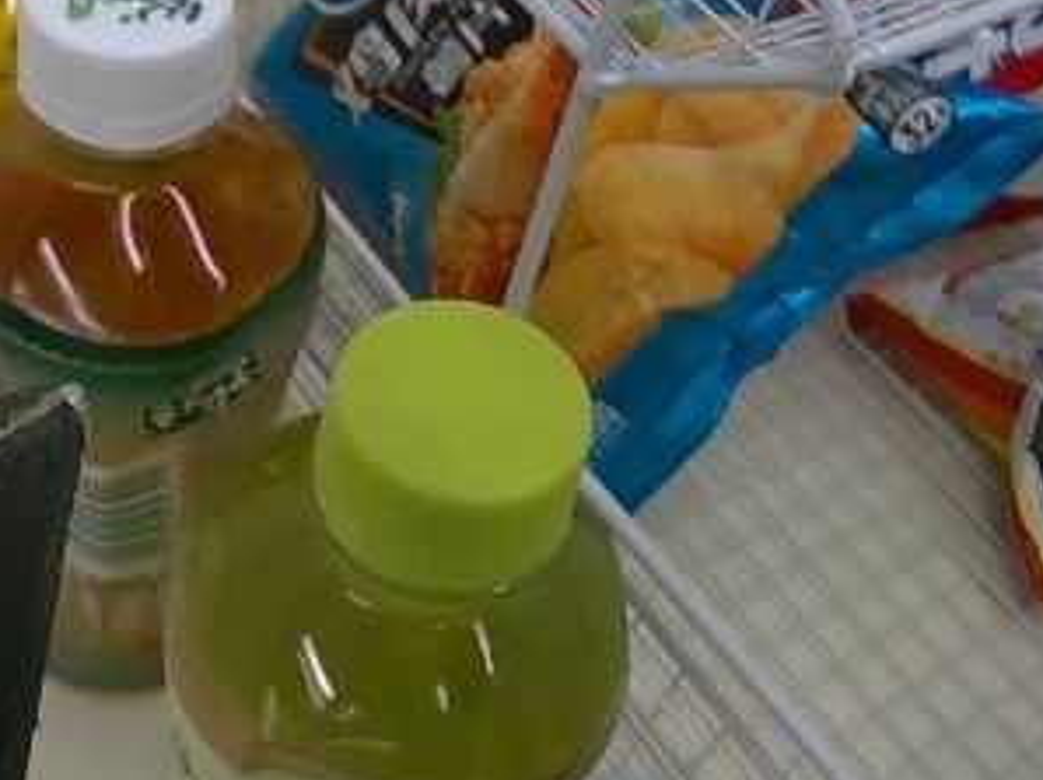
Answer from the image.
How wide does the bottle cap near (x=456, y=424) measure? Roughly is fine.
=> The width across the bottle cap near (x=456, y=424) works out to 3 centimetres.
